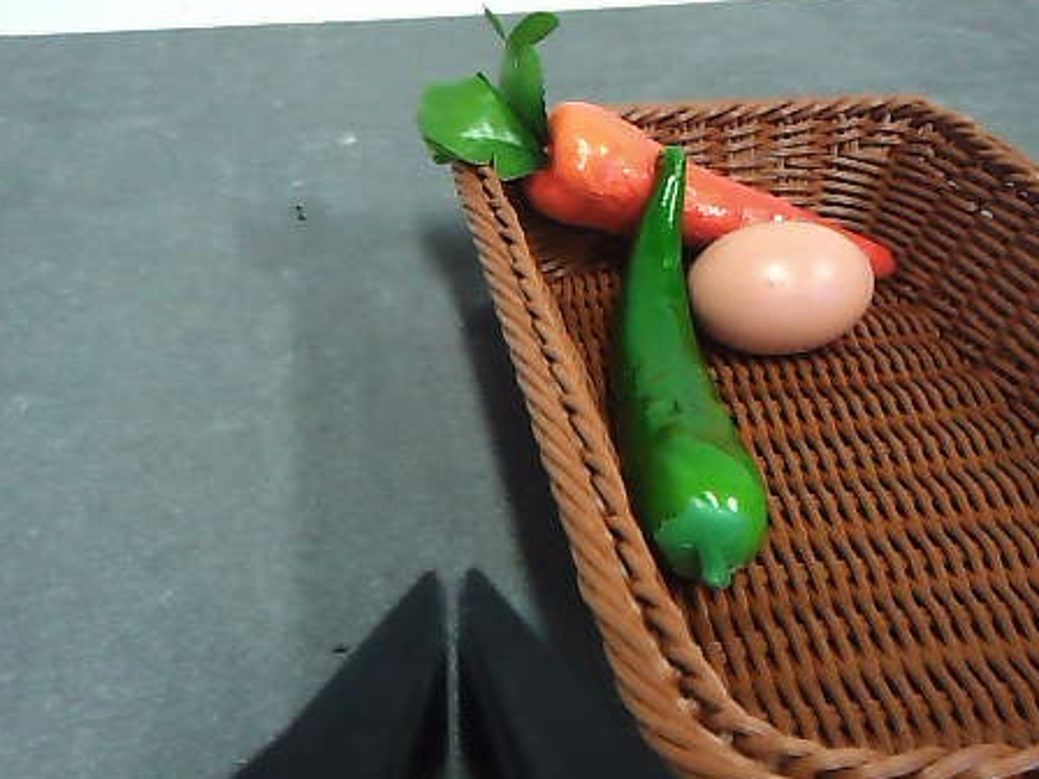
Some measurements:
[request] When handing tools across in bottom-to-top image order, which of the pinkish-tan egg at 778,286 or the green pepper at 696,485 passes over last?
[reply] the pinkish-tan egg
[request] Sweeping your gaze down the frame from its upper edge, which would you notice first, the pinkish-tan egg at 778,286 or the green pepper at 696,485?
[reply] the pinkish-tan egg
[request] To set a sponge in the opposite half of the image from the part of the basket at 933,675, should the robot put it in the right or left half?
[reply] left
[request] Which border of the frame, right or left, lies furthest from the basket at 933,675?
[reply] left
